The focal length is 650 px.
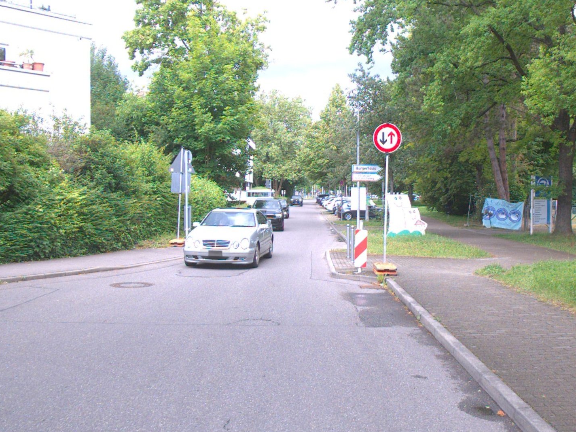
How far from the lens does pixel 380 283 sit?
41.5 feet

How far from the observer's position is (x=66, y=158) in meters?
17.6

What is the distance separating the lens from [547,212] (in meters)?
32.2

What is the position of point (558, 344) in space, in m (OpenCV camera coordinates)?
(2.74, 1.24, 6.47)

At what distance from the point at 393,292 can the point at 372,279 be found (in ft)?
5.23

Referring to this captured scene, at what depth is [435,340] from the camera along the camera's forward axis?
7.34 metres

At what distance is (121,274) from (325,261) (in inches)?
219

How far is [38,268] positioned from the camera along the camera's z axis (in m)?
13.8

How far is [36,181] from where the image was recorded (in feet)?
51.7

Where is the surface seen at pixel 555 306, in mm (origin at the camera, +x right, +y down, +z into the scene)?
(3620, 1176, 8671)

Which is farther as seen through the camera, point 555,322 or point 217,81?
point 217,81

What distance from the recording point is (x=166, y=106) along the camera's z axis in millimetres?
36929

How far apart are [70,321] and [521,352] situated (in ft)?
18.1

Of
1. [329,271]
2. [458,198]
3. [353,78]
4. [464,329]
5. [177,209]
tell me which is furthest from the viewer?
[458,198]

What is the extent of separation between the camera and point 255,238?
15750 millimetres

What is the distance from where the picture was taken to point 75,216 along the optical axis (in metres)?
16.6

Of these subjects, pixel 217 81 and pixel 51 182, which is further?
pixel 217 81

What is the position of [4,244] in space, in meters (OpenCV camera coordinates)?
(-6.00, 0.57, 14.28)

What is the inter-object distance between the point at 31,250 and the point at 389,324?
977cm

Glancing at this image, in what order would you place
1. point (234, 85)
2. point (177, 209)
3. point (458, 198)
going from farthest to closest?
point (458, 198)
point (234, 85)
point (177, 209)

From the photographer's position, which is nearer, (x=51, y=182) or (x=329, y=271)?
(x=329, y=271)

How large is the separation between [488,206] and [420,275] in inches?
1191

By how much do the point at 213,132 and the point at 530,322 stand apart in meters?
29.0
